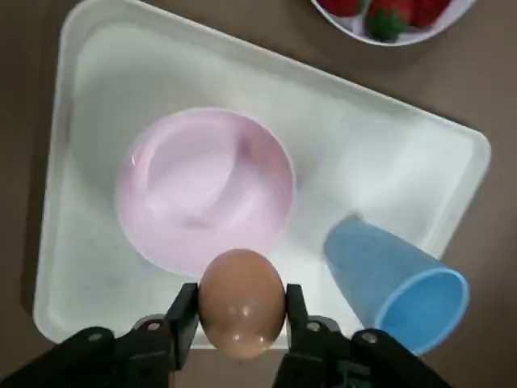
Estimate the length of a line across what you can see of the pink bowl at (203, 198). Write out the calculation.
True size ≈ 11.7 cm
Opposite edges: (120, 221), (287, 156)
Apparent size = sqrt((287 - 120)^2 + (221 - 156)^2) = 179 px
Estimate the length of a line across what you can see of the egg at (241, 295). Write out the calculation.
True size ≈ 4.8 cm
Opposite edges: (241, 249), (241, 360)
Apparent size = 360 - 249 = 111 px
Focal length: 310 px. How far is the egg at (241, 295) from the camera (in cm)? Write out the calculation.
Distance from the camera = focal length * true size / apparent size = 310 * 4.8 / 111 = 13.4 cm
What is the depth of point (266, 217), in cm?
24.7
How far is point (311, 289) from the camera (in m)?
0.329
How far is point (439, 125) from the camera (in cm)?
30.0
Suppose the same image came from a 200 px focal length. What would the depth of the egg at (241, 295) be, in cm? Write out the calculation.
Distance from the camera = focal length * true size / apparent size = 200 * 4.8 / 111 = 8.6 cm
